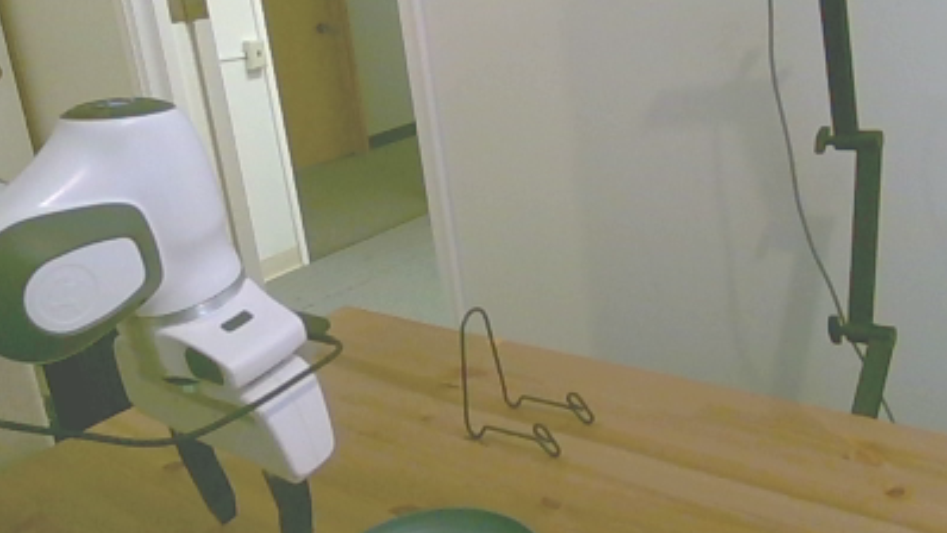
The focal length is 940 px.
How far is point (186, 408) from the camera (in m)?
0.669
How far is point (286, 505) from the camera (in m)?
0.656
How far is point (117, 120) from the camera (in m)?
0.557
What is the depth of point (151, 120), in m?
0.567
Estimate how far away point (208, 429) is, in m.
0.661
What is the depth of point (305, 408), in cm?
60.6
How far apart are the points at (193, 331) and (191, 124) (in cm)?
13.2
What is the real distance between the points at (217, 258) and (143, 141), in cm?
9.3
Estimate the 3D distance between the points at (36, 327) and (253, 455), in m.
0.182
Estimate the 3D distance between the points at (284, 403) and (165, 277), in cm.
10.9
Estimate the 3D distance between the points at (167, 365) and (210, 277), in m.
0.064
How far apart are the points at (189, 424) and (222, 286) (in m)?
0.132
